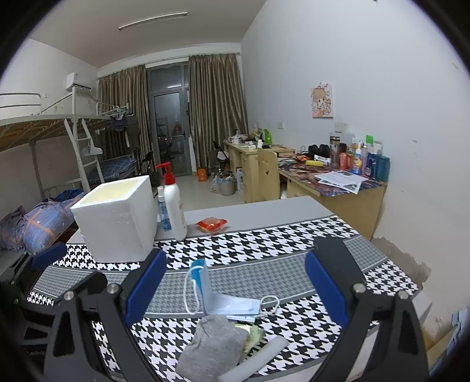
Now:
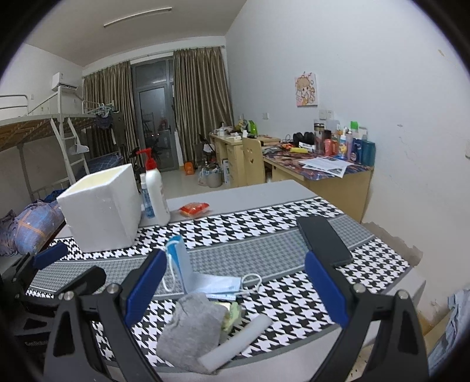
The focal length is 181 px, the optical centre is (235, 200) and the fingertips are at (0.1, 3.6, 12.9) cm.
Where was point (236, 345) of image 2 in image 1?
[254, 365]
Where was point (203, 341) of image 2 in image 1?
[224, 361]
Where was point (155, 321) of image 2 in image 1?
[174, 338]
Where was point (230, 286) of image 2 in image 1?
[250, 308]
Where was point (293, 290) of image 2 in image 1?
[309, 312]
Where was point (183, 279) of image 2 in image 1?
[203, 300]
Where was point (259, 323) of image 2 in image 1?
[276, 344]
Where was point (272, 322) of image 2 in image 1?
[288, 343]
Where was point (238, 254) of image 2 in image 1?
[256, 275]
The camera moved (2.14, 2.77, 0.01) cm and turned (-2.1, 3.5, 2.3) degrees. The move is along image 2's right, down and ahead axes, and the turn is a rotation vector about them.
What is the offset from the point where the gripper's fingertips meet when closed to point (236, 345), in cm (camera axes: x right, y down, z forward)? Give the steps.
Same point in image 1: (254, 365)
Lens distortion: too large to triangulate
Estimated depth ≈ 16.4 cm
Right of the camera ≈ 0.2 cm
Down from the camera ≈ 17.4 cm
Offset = (right, down, depth) - fingertips = (0.2, 17.4, 16.4) - (0.1, 3.6, 12.9) = (0.1, 13.8, 3.5) cm
Between the fingers? no
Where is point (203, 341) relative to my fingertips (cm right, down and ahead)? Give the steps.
Same point in image 1: (224, 361)
Lens distortion: too large to triangulate
Estimated depth ≈ 15.8 cm
Right of the camera ≈ -3.6 cm
Down from the camera ≈ 16.2 cm
Offset = (right, down, depth) - fingertips = (-3.6, 16.2, 15.8) - (0.1, 3.6, 12.9) = (-3.7, 12.6, 2.9) cm
Between the fingers? no
